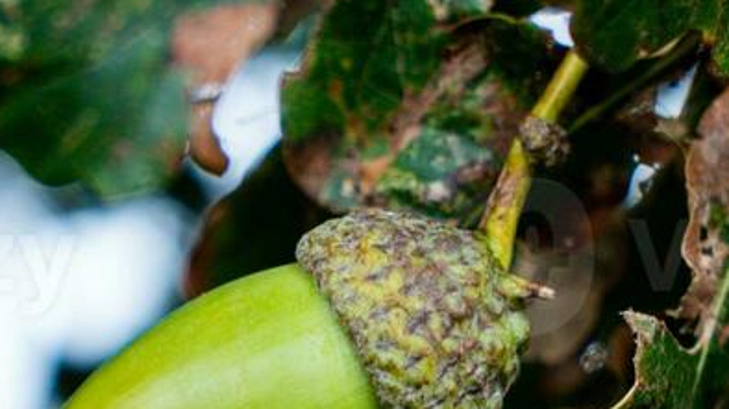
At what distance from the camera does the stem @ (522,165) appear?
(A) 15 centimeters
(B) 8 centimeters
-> (A) 15 centimeters
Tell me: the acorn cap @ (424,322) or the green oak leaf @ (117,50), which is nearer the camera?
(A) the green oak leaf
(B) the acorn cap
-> (B) the acorn cap
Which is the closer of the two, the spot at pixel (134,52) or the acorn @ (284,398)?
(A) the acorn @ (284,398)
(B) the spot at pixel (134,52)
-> (A) the acorn @ (284,398)
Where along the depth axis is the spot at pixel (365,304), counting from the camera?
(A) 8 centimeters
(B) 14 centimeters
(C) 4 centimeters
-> (B) 14 centimeters
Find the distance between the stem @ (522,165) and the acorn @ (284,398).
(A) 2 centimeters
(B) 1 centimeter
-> (A) 2 centimeters
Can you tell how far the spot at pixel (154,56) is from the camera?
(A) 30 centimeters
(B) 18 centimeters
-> (B) 18 centimeters
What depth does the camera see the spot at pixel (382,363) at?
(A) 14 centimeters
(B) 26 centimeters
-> (A) 14 centimeters
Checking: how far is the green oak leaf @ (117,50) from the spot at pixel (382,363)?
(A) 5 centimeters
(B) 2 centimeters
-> (A) 5 centimeters
